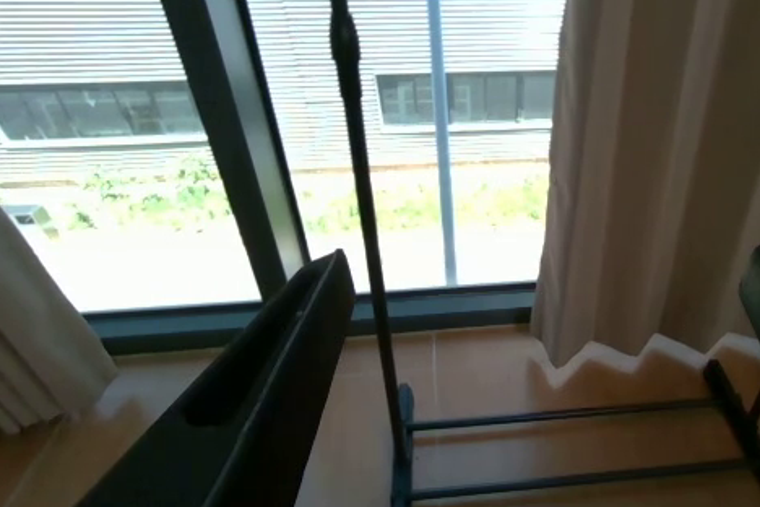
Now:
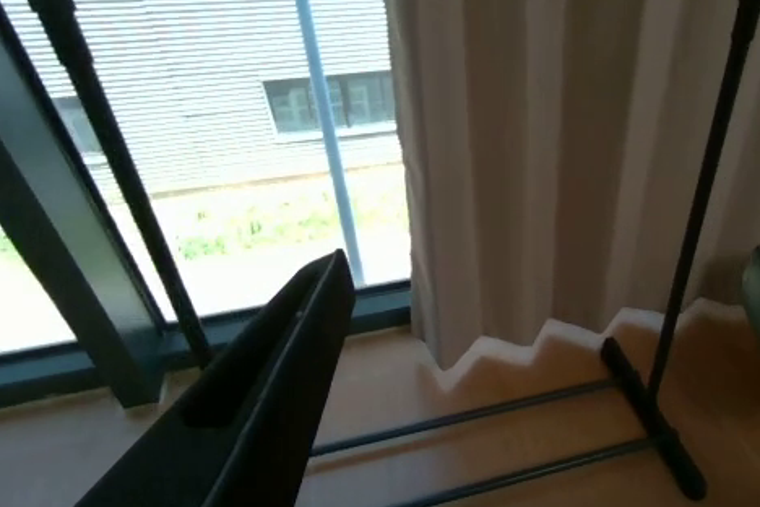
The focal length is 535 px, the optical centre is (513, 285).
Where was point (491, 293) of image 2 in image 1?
[608, 303]
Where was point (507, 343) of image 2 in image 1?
[615, 351]
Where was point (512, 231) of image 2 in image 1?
[640, 250]
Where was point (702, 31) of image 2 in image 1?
out of view
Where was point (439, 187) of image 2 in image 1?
[583, 204]
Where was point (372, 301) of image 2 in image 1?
[494, 295]
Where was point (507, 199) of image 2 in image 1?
[641, 220]
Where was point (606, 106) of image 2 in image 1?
[749, 145]
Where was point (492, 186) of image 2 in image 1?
[629, 207]
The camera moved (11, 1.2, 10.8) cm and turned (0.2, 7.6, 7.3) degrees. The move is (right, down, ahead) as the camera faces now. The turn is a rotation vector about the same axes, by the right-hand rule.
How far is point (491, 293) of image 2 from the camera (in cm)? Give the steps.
In image 1: (608, 303)
Lens distortion: small
Without the rotation = (608, 303) rotated by (-0.2, -7.6, -7.3) degrees = (538, 297)
Shift in x = 538 - 491 = 47 px
Pixels from centre = 538 - 513 = 25 px
Depth = (focal length * move right - pixels from centre * move ahead) / shift = (535 * 11 - 25 * 10.8) / 47 = (5885 - 270) / 47 = 5615 / 47 = 119.5 cm
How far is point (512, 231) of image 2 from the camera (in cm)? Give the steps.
In image 1: (640, 250)
Lens distortion: small
Without the rotation = (640, 250) rotated by (-0.2, -7.6, -7.3) degrees = (562, 242)
Shift in x = 562 - 512 = 50 px
Pixels from centre = 562 - 513 = 49 px
Depth = (focal length * move right - pixels from centre * move ahead) / shift = (535 * 11 - 49 * 10.8) / 50 = (5885 - 529.2) / 50 = 5355.8 / 50 = 107.1 cm
